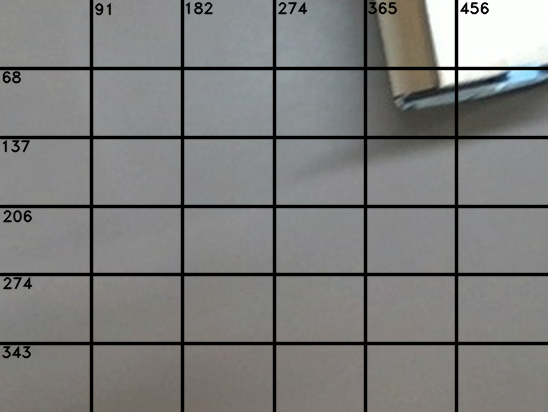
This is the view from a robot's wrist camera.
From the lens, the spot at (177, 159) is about 634 mm away.
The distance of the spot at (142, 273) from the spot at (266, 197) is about 124 mm.
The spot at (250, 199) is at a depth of 639 mm.
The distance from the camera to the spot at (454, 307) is 656 mm.
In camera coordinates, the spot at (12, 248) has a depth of 634 mm.
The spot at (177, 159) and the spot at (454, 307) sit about 268 mm from each other.
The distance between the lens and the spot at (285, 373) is 654 mm.
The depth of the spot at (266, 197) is 640 mm.
